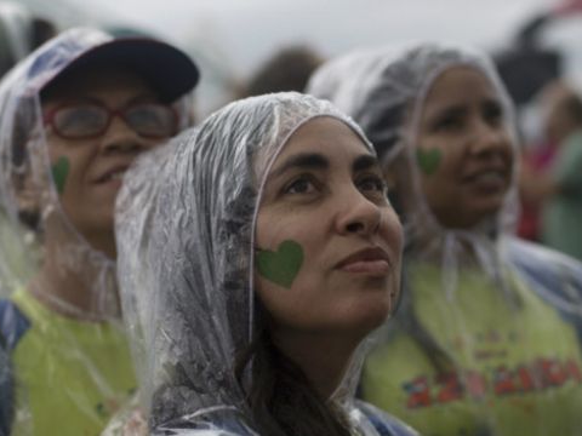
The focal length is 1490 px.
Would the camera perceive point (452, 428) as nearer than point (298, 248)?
No

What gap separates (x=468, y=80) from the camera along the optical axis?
3576 mm

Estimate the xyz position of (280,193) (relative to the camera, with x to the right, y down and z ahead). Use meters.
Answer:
(-0.02, -0.04, 2.21)

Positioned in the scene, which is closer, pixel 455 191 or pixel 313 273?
pixel 313 273

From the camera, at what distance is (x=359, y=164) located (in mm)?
2285

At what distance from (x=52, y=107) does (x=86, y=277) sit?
1.19 feet

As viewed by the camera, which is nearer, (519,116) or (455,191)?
(455,191)

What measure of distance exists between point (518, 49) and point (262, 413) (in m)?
8.09

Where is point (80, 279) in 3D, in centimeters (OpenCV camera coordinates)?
(-42, 12, 298)

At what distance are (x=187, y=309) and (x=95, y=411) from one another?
2.12ft

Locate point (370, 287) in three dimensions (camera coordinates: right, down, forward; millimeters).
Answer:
(117, 102, 2182)

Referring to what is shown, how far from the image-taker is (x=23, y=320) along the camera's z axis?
2.84 metres

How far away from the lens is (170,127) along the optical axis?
3.13m

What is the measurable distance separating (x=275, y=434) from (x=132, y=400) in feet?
1.74

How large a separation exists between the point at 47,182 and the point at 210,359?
3.22 ft

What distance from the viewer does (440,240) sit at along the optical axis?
3.56 meters

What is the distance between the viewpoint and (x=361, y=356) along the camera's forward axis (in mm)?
2479

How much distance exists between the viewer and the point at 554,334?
3.48 m

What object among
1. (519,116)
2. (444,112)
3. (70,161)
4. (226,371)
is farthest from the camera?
(519,116)

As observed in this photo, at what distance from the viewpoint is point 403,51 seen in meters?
3.65

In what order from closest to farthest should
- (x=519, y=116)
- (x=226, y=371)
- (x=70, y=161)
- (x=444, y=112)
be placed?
(x=226, y=371)
(x=70, y=161)
(x=444, y=112)
(x=519, y=116)

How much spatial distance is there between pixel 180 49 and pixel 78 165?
1.07ft

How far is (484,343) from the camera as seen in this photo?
3406mm
